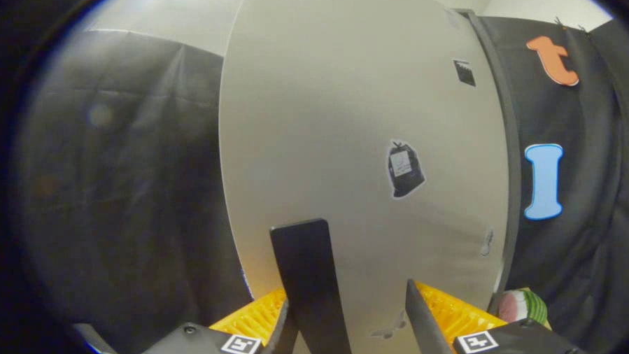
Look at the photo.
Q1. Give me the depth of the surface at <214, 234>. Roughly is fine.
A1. 844 mm.

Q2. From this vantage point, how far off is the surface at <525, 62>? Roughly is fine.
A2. Roughly 481 mm from the viewpoint.

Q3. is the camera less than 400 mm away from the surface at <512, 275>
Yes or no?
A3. No.

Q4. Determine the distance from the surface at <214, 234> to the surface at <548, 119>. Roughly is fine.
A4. Somewhere around 1384 mm.

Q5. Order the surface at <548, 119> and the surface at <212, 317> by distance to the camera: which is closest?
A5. Looks like the surface at <548, 119>.

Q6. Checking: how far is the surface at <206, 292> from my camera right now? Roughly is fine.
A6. It's 755 mm away.

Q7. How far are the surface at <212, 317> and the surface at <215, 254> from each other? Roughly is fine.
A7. My estimate is 333 mm.

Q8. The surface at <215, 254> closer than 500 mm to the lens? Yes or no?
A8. No.

